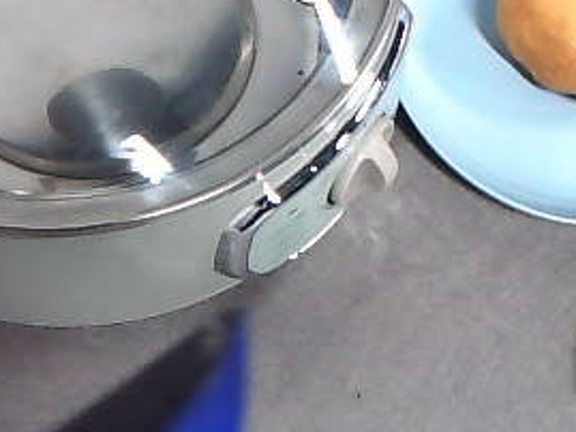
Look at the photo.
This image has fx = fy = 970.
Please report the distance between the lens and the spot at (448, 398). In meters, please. That's 0.436 meters.
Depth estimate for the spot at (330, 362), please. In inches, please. About 17.3 inches.
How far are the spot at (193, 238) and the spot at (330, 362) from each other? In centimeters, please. Just about 12.8 centimeters.
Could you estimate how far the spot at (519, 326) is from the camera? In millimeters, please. The camera is 448 millimeters from the spot at (519, 326).
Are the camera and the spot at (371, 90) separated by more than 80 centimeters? No.
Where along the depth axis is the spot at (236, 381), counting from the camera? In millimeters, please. The depth is 128 millimeters.
